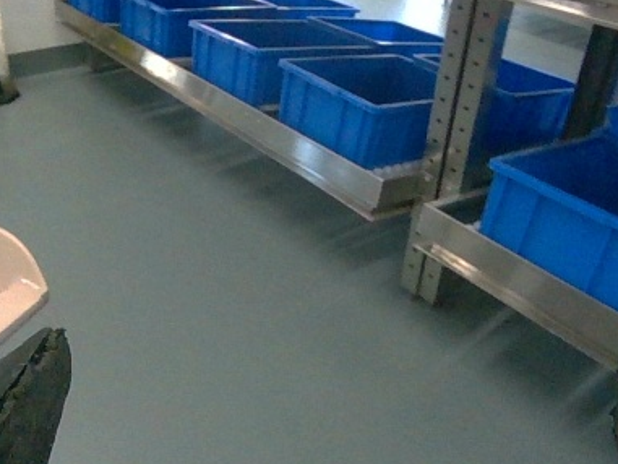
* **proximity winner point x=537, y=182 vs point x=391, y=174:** point x=537, y=182
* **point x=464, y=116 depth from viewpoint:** 1.39 m
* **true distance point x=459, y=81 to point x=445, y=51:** 0.07 m
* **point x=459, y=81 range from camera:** 1.37 m
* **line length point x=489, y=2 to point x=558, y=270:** 0.52 m
